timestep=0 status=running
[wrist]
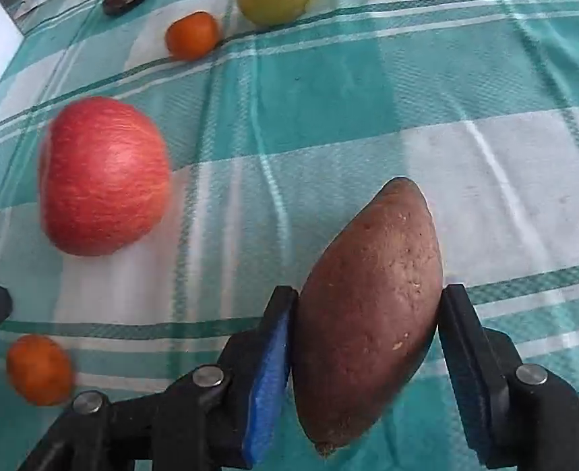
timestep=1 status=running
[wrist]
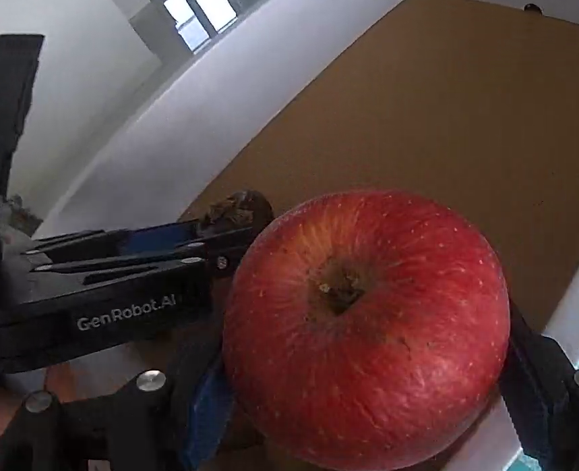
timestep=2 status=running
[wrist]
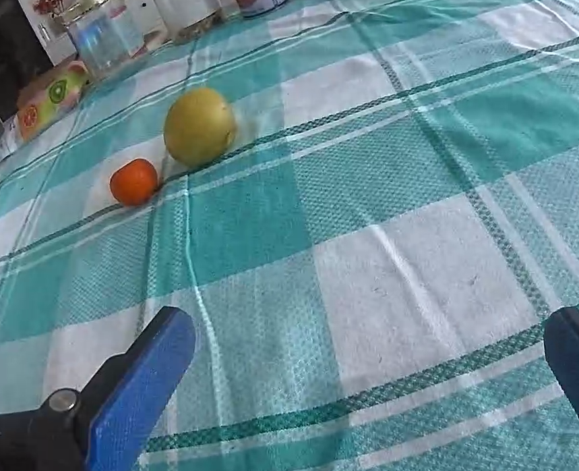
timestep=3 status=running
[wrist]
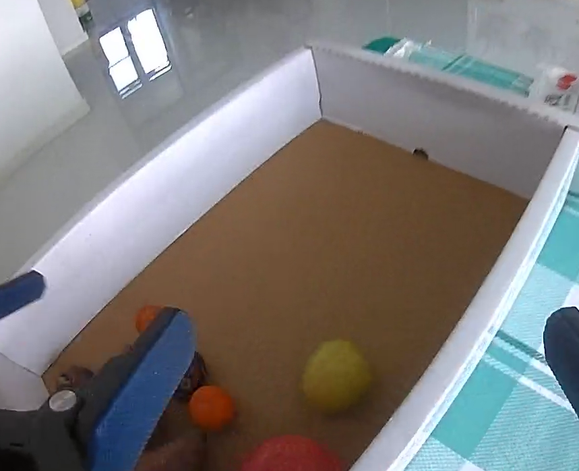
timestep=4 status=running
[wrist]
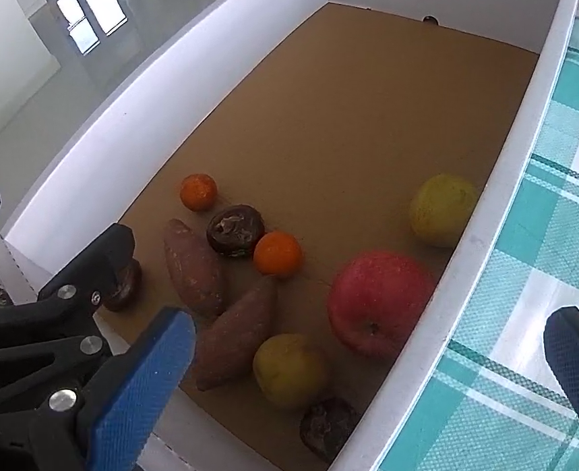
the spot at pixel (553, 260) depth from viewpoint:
25.8 cm
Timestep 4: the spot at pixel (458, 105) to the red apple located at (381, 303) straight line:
21.5 cm
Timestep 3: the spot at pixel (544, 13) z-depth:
155.9 cm
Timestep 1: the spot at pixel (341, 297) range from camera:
8.8 cm
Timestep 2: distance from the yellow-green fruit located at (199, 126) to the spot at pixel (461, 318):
18.7 cm
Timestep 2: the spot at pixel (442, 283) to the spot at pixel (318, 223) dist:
7.0 cm
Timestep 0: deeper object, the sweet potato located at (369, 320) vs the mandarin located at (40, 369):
the mandarin
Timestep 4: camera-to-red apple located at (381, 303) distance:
21.9 cm
